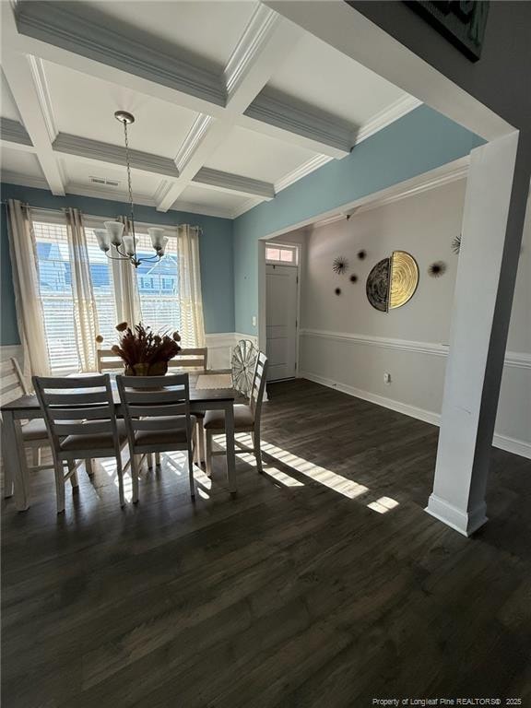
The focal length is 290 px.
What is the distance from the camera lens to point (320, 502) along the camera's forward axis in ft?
7.06

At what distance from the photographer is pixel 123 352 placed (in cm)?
221

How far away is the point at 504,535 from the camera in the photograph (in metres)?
1.85

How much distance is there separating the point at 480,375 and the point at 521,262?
1.73m

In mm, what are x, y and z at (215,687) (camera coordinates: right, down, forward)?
(-193, 1280, 1126)

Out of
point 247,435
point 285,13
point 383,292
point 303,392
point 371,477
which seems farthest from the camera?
point 303,392

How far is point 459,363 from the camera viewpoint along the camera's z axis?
177 centimetres

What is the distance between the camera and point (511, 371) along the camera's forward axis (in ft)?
9.31

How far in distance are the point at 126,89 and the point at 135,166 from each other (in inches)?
37.3

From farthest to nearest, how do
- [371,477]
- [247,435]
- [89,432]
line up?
1. [247,435]
2. [371,477]
3. [89,432]

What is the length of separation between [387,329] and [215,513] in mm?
3169

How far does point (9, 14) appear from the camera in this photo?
1380mm

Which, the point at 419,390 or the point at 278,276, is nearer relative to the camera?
the point at 419,390

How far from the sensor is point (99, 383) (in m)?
1.86

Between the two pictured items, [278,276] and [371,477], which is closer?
[371,477]

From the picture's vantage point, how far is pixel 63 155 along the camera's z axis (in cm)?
267

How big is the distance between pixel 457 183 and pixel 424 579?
3.60 meters

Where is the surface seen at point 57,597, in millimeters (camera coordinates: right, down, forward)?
(-1040, 1219, 1466)

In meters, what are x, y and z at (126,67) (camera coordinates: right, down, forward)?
(-0.81, -1.66, 1.70)

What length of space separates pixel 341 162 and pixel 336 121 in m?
0.39

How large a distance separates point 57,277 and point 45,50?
8.63 ft

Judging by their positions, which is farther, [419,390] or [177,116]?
[419,390]

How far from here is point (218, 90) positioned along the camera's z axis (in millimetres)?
1965
